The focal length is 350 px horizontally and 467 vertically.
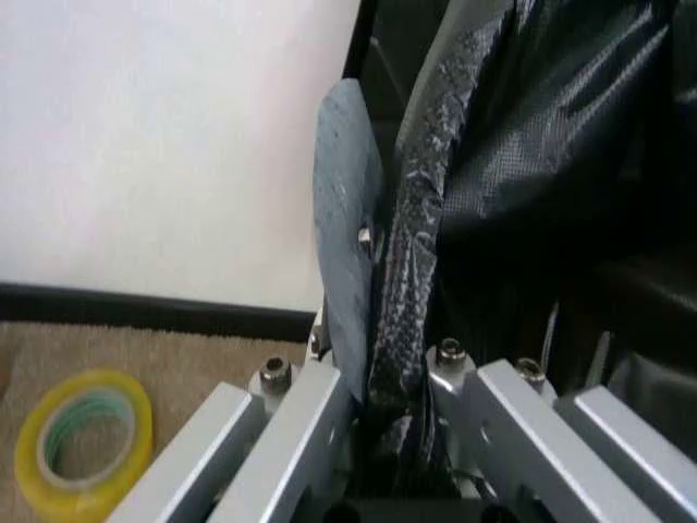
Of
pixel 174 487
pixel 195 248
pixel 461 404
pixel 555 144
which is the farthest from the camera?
pixel 195 248

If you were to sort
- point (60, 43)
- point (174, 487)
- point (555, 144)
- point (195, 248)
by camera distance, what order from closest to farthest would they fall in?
point (174, 487)
point (555, 144)
point (60, 43)
point (195, 248)

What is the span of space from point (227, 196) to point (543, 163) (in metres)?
0.365

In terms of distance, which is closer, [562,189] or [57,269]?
[562,189]

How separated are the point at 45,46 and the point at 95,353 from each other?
301 mm

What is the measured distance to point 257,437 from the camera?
0.082 m

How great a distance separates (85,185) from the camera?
0.371 metres

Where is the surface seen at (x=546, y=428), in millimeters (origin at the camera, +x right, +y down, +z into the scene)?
(39, 23, 67)

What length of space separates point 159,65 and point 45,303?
0.304 m

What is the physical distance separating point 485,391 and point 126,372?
52.0cm

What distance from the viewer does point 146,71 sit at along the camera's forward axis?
0.320 metres

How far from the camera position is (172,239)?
0.438 metres

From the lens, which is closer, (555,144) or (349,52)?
(555,144)

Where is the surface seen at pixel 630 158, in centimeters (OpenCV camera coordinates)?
(11.7, -3.3, 14.3)

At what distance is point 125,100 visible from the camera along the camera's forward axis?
1.087ft

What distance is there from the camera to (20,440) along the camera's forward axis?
0.361 meters

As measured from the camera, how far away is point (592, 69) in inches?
4.85

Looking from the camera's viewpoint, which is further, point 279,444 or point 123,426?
point 123,426

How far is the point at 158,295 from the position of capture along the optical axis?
49.0 centimetres

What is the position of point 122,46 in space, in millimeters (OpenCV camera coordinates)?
(-196, -145, 305)

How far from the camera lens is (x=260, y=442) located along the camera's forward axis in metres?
0.069

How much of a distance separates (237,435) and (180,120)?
341 mm

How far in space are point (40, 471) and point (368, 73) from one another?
439 mm
